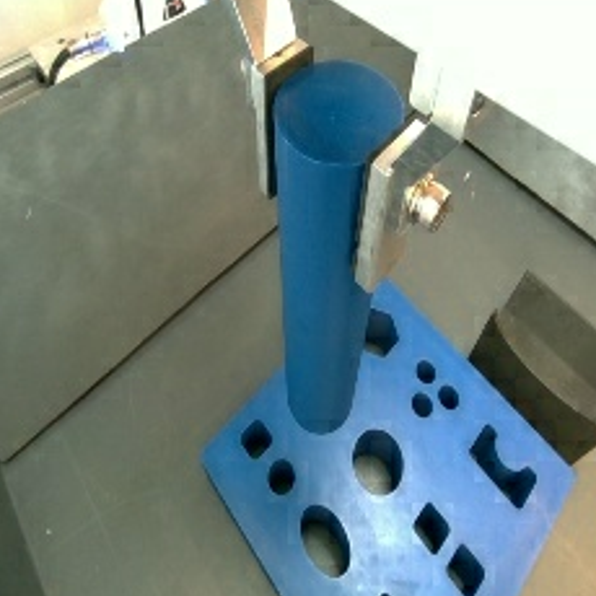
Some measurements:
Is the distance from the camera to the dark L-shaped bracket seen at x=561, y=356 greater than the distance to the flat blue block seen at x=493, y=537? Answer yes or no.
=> Yes
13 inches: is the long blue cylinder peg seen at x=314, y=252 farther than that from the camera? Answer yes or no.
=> No
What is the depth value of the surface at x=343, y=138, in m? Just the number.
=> 0.117
